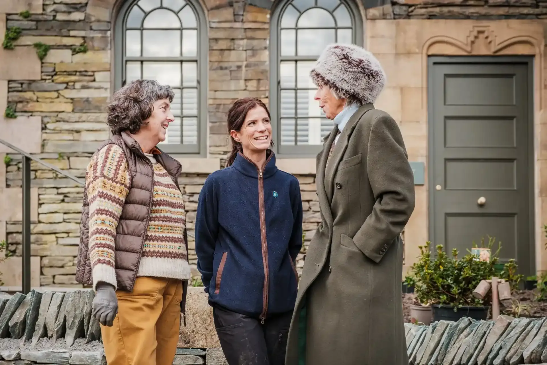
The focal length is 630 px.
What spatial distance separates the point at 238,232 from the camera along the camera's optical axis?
2676mm

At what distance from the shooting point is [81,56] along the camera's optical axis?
6.95m

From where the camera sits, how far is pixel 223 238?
2.74 metres

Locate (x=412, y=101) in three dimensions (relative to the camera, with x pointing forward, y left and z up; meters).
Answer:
(6.84, -1.50, 0.88)

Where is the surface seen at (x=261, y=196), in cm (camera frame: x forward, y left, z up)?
(275, 5, -6)

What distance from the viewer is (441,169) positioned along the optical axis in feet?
22.8

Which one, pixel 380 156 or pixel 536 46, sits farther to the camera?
pixel 536 46

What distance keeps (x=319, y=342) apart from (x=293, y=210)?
0.68 meters

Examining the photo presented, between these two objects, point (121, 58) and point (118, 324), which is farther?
point (121, 58)

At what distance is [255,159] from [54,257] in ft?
15.4

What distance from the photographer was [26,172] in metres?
4.85

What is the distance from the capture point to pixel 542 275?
238 inches

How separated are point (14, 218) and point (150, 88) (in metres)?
4.70

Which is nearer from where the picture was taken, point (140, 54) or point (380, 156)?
point (380, 156)

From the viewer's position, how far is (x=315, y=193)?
7078mm

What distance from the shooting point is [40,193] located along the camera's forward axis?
685 cm

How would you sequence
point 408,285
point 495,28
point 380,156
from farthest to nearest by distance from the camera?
point 495,28 > point 408,285 > point 380,156

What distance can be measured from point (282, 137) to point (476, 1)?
8.50ft

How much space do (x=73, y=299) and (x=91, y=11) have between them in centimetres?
396

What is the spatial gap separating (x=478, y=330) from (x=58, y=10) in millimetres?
5552

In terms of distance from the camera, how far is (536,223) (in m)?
6.80

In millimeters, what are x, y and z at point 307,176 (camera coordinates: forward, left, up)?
(6945, -375, 71)

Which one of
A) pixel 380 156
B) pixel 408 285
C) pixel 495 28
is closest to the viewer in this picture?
pixel 380 156
